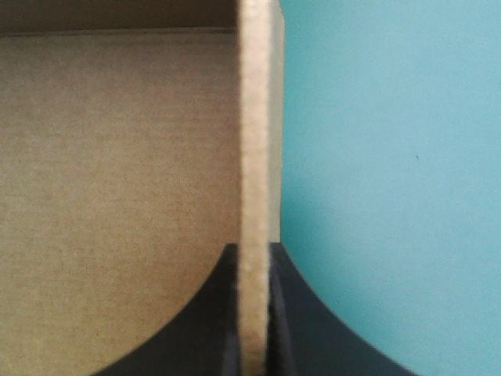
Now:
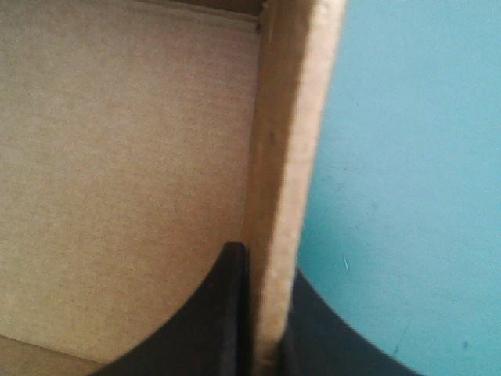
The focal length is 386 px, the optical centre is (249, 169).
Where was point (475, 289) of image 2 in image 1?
[386, 347]
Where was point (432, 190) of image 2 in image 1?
[353, 264]
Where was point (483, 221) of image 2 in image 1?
[392, 290]
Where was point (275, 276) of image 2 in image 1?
moved
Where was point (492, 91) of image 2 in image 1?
[398, 188]
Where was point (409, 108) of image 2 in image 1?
[336, 199]
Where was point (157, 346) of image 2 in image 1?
on the gripper
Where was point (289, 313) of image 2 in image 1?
on the gripper
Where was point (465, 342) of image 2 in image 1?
out of view
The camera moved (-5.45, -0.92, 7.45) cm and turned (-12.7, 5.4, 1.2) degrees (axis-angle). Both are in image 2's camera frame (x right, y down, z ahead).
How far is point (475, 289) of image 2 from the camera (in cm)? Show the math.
In image 1: (386, 347)
Lens distortion: small
With the camera's turn undone = (386, 347) rotated by (12.7, -5.4, -1.2) degrees = (341, 246)
Disparity in x = 341 - 475 = -134 px
Pixels from centre = 341 - 249 = 92 px
Depth = (focal length * move right - pixels from centre * move ahead) / disparity = (386 * (-5.45) - 92 * 7.45) / (-134) = (-2103.7 - 685.4) / (-134) = -2789.1 / (-134) = 20.8 cm
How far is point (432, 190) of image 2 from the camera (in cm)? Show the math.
In image 1: (353, 264)
Lens distortion: small
With the camera's turn undone = (353, 264) rotated by (12.7, -5.4, -1.2) degrees = (313, 174)
Disparity in x = 313 - 432 = -119 px
Pixels from centre = 313 - 249 = 64 px
Depth = (focal length * move right - pixels from centre * move ahead) / disparity = (386 * (-5.45) - 64 * 7.45) / (-119) = (-2103.7 - 476.8) / (-119) = -2580.5 / (-119) = 21.7 cm
